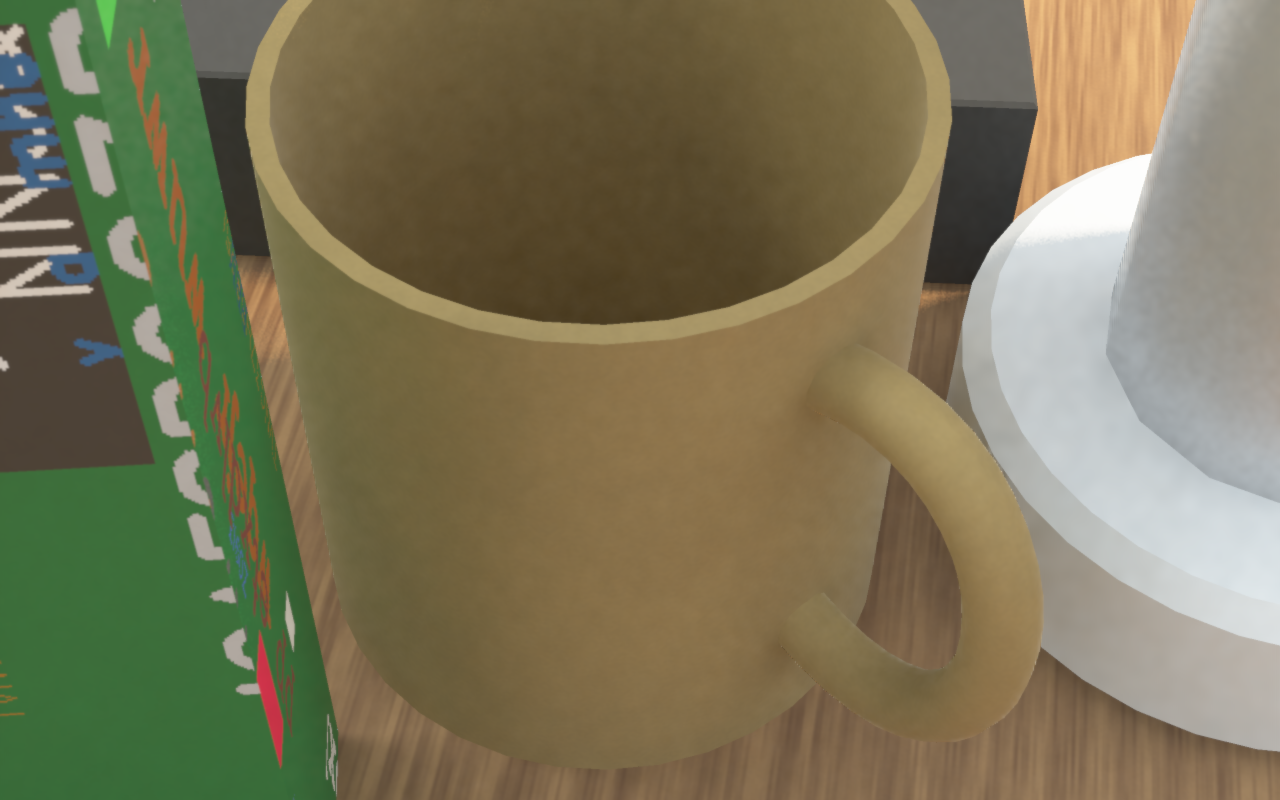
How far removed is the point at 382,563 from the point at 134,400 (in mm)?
98

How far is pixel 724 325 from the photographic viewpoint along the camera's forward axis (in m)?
0.22

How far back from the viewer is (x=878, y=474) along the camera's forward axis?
274 millimetres

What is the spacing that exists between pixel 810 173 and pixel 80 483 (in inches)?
5.65

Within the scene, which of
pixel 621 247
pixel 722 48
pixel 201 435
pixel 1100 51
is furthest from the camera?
pixel 1100 51

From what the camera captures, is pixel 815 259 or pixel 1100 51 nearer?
pixel 815 259

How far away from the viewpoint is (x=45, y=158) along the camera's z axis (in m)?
0.15

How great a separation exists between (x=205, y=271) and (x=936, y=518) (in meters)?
0.09

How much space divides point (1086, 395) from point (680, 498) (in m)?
0.08

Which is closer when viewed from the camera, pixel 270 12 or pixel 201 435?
pixel 201 435

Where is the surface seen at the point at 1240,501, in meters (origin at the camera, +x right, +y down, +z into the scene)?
(0.088, 0.015, 0.280)

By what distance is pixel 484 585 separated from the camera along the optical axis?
25.8 cm

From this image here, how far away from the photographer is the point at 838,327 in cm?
23.0

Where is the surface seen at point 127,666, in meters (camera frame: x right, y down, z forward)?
(-0.056, 0.029, 0.208)

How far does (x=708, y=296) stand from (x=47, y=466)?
0.545ft

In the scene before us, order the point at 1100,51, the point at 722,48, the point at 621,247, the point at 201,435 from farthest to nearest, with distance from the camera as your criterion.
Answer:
the point at 1100,51 → the point at 621,247 → the point at 722,48 → the point at 201,435

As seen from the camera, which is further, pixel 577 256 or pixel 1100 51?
pixel 1100 51

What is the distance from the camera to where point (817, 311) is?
0.737ft

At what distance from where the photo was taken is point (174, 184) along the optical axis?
178 millimetres

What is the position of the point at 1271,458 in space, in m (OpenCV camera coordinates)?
(0.091, 0.008, 0.275)

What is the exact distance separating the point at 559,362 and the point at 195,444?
0.05m

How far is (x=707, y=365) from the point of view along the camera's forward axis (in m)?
0.22

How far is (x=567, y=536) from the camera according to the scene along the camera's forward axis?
24.5 cm
